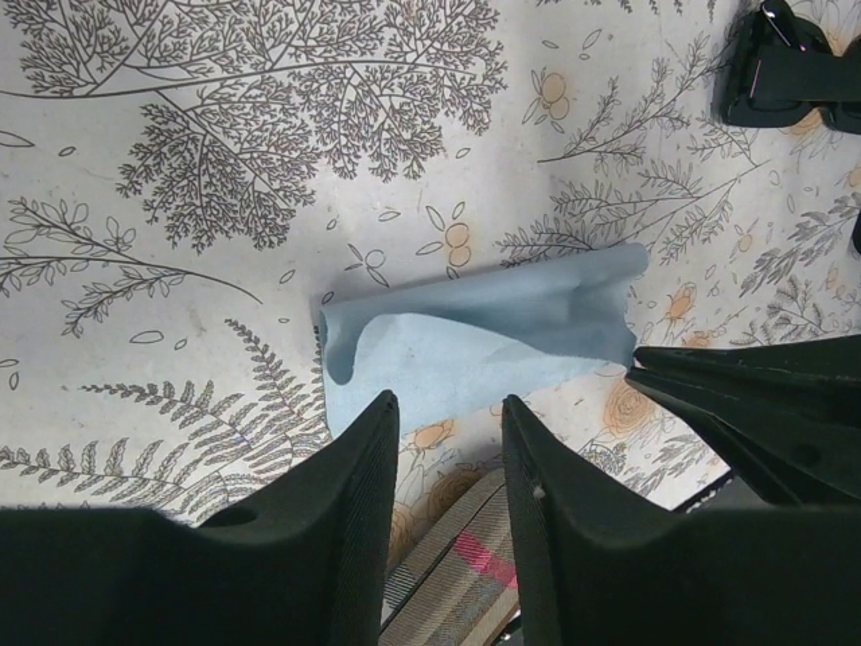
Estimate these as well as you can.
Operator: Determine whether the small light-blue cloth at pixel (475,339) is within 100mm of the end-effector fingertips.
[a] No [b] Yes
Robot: [b] Yes
